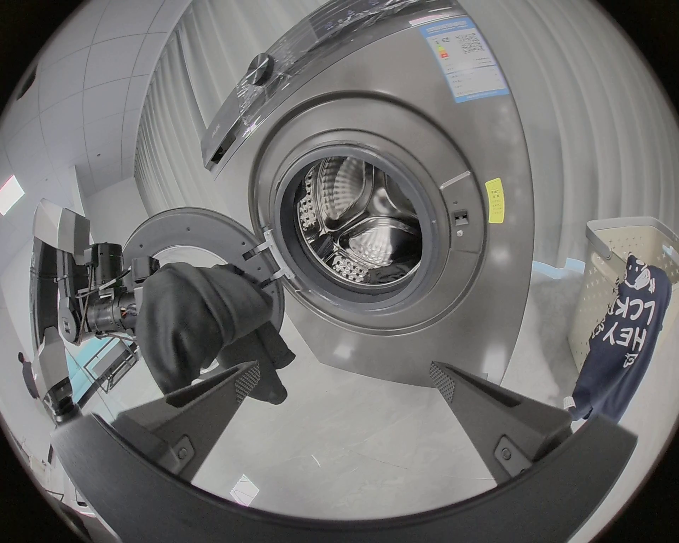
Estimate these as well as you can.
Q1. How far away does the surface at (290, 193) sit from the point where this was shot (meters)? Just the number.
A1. 0.341

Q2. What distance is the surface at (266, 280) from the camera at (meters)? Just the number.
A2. 0.410

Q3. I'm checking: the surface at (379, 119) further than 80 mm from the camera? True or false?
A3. True

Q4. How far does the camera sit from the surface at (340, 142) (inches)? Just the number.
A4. 8.9

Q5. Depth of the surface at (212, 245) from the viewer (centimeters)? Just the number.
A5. 34.8

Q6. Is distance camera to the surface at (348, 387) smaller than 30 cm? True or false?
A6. False

